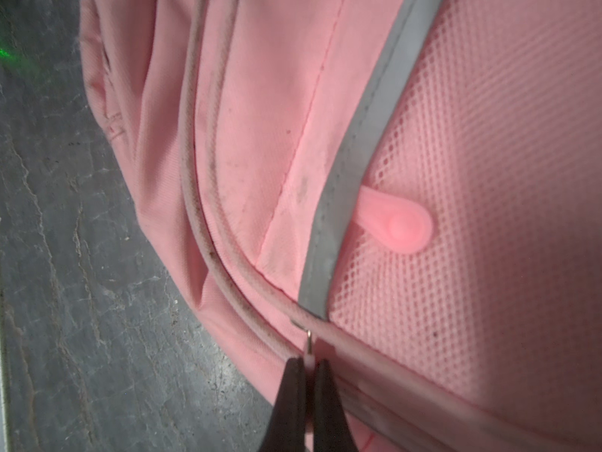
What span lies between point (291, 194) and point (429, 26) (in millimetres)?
58

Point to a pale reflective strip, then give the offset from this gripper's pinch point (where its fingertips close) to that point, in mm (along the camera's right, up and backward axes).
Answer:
(356, 157), offset (14, 68, 24)

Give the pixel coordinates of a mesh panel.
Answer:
[528,175]

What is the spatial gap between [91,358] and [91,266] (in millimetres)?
60

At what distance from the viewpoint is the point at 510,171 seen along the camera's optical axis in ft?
0.204

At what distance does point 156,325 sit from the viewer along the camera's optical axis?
0.173 meters

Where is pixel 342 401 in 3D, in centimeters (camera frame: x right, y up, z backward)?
(1.4, -5.3, -8.1)

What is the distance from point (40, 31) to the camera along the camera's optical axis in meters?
0.185

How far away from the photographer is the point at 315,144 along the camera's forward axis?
0.078 m

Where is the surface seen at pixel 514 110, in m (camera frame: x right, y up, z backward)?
(0.055, 0.028, -0.063)

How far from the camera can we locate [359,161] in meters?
0.071

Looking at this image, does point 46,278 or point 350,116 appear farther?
point 46,278

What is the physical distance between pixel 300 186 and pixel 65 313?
0.206 metres

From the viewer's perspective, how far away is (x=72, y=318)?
0.182 metres

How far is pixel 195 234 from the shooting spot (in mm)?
98

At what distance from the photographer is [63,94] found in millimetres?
183

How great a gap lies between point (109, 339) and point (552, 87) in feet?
0.819

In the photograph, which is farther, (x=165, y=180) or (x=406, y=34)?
(x=165, y=180)

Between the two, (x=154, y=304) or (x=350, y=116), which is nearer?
(x=350, y=116)
